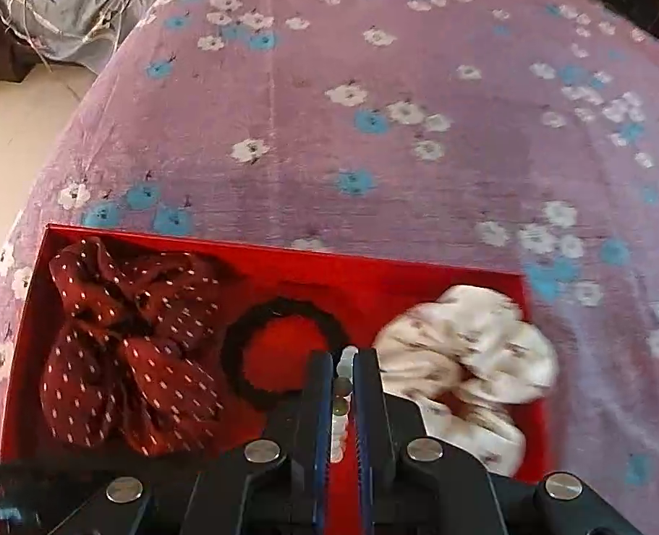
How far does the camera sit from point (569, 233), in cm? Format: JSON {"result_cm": 27.3}
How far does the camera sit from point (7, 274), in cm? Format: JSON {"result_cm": 19.4}
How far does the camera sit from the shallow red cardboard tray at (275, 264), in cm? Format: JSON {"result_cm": 19.8}
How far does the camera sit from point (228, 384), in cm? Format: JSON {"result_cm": 18.8}
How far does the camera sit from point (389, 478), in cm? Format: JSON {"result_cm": 7.6}
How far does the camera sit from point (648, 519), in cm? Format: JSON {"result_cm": 18.9}
